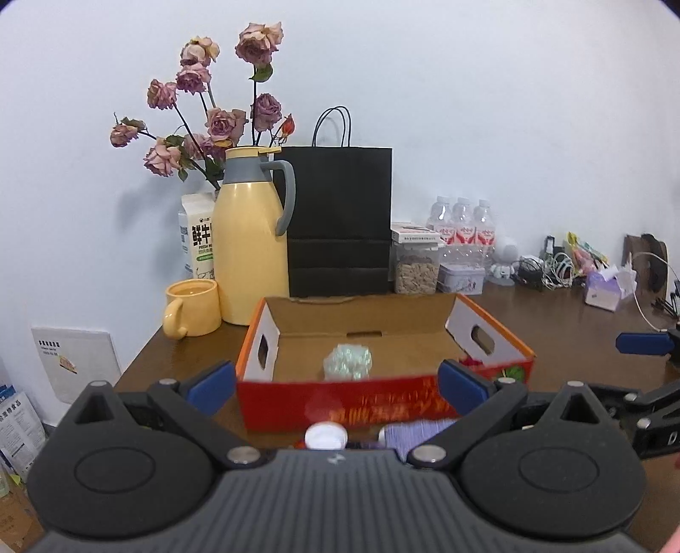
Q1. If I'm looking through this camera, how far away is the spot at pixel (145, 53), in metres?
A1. 0.573

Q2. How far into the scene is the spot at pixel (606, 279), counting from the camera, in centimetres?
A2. 60.4

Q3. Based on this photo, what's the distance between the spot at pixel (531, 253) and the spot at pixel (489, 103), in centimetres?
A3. 47.0

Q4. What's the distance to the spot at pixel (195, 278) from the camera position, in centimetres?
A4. 59.6

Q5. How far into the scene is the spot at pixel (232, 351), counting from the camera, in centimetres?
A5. 46.4

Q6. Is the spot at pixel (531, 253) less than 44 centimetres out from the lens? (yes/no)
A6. No

